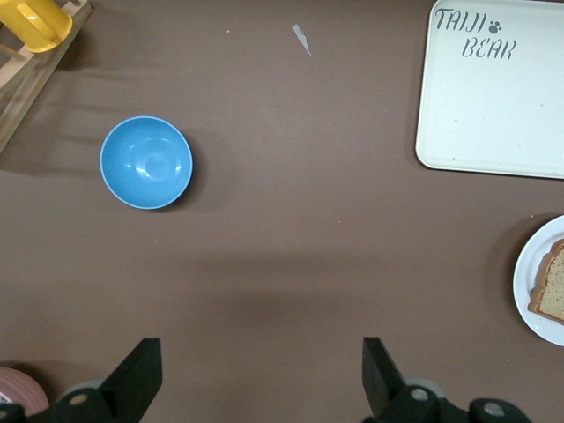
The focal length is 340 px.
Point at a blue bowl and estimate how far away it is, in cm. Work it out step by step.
Location: (145, 156)
Opposite edges: (100, 162), (192, 162)
Apparent size = 192 - 100 = 92 px
Actual size ≈ 13.2 cm
Distance = focal length · actual size / apparent size = 340 · 13.2 / 92 = 48.8 cm
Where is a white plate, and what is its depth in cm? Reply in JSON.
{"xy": [549, 330], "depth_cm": 55.4}
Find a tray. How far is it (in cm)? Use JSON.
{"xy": [492, 106], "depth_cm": 54.1}
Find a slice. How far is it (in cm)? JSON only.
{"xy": [547, 295], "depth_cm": 52.9}
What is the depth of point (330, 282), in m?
0.56
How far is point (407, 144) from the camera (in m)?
0.55
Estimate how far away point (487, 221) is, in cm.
55.8
